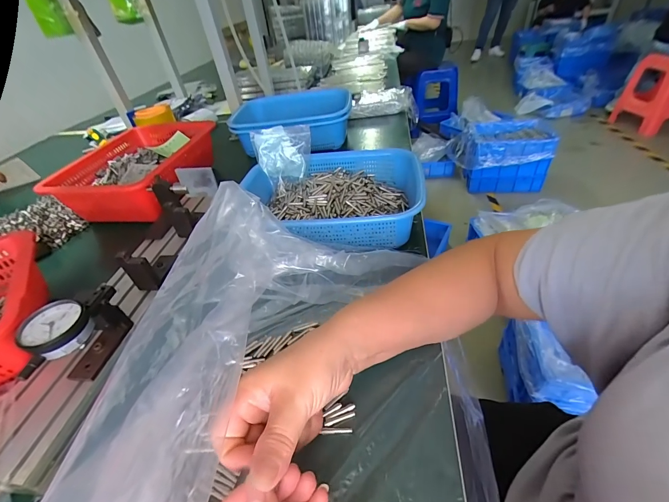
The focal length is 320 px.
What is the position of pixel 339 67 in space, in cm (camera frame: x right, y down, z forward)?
(2.8, -93.3, 162.5)

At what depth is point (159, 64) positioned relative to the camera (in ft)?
3.826

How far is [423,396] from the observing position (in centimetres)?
29.7

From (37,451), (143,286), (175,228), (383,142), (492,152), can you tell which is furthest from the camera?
(492,152)

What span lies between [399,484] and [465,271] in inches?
7.83

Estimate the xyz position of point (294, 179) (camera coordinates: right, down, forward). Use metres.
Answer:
(-0.073, -0.129, 0.577)

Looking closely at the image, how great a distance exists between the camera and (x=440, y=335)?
31.6 cm

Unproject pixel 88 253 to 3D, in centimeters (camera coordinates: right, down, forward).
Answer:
(-47.7, 0.5, 61.8)

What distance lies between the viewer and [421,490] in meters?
0.247

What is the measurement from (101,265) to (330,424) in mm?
575

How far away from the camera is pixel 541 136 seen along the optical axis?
1635mm

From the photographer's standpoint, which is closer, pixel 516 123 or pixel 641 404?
pixel 641 404

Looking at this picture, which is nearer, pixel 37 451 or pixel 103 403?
pixel 103 403

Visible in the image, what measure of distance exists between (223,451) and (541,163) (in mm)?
1913

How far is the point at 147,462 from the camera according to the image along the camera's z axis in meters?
0.183

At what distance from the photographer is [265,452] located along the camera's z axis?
20.1cm

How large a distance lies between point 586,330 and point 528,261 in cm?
7.2

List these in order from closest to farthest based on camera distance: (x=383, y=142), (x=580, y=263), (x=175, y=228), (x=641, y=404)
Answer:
1. (x=641, y=404)
2. (x=580, y=263)
3. (x=175, y=228)
4. (x=383, y=142)

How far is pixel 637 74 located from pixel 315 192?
2.630 meters

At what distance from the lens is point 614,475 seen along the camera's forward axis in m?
0.202

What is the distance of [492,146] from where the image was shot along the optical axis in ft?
5.337

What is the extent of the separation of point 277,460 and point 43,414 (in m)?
0.265
